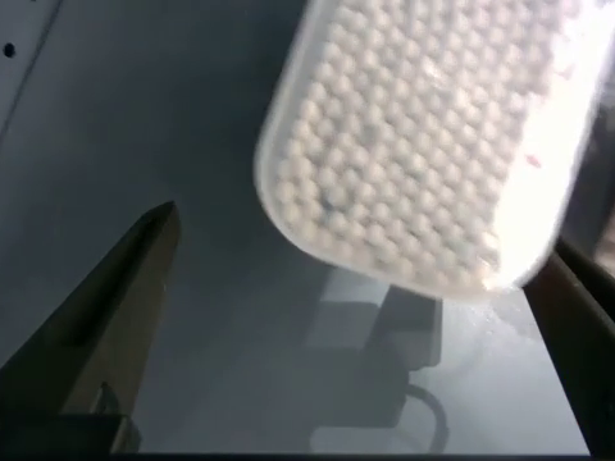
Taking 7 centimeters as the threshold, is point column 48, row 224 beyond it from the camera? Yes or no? yes
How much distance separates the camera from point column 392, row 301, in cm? approximately 16.7 centimeters
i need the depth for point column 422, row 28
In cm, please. approximately 9.0 centimeters
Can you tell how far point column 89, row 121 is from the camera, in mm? approximately 184 millimeters
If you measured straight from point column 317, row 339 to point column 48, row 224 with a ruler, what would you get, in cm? approximately 12.7 centimeters
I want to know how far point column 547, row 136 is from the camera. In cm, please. approximately 8.8 centimeters
